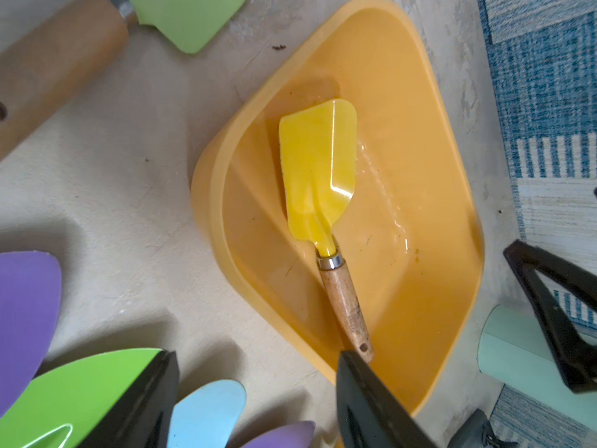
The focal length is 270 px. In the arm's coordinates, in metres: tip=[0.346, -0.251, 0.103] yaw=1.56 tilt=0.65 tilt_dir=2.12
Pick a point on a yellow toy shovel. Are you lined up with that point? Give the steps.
Yellow toy shovel: pixel (318, 133)
Going straight down, the gripper lands at: (184, 282)
Gap right in the image: about 0.072 m
Gap up in the image: about 0.084 m
Image right, in the arm's axes = (cos(yaw), sin(yaw)) = (cos(1.56), sin(1.56)) = (0.011, 1.000)
Image up, in the arm's axes = (-sin(yaw), cos(yaw)) = (-1.000, 0.011)
Move = gap right * image right + gap up * image up = 0.072 * (0.011, 1.000) + 0.084 * (-1.000, 0.011) = (-0.083, 0.073) m
New position = tip + move = (0.346, -0.251) + (-0.083, 0.073) = (0.263, -0.178) m
Length of the move = sqrt((-0.083)^2 + 0.073^2) = 0.111 m
Lined up (within 0.02 m)? 0.111 >= 0.02, so no
